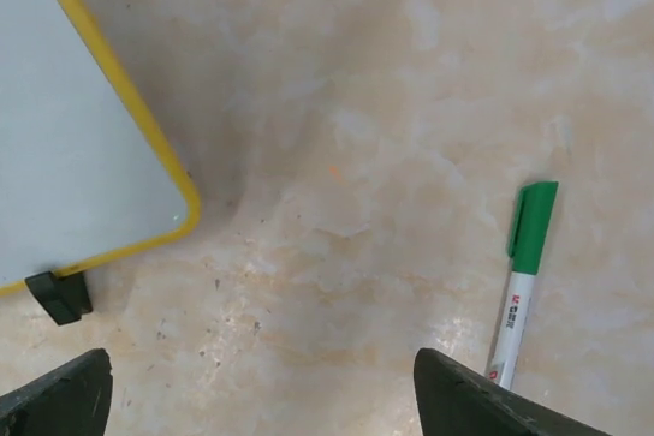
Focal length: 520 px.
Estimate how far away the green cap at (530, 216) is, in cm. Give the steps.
Physical size ~ 4.1 cm
Endpoints: (518, 272), (539, 182)
Apparent size = sqrt((539 - 518)**2 + (272 - 182)**2) = 92 px
Depth = focal length * physical size / apparent size = 520 * 4.1 / 92 = 23.2 cm
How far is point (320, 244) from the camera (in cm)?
25.6
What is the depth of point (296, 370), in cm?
26.1
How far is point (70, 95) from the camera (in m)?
0.182
